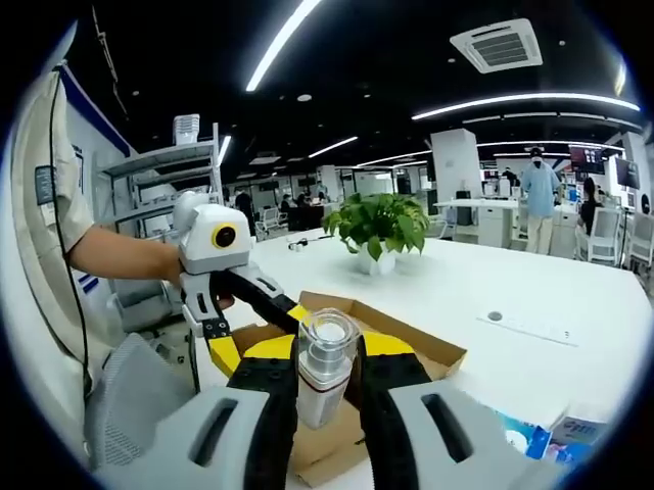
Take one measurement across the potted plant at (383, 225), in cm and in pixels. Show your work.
Real span ~ 28.6 cm
Edge pixels: (351, 252), (414, 200)
Span in the image = sqrt((414 - 351)**2 + (252 - 200)**2) = 82 px
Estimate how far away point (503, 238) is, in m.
2.293
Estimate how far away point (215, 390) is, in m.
0.052
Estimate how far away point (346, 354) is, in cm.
10.0
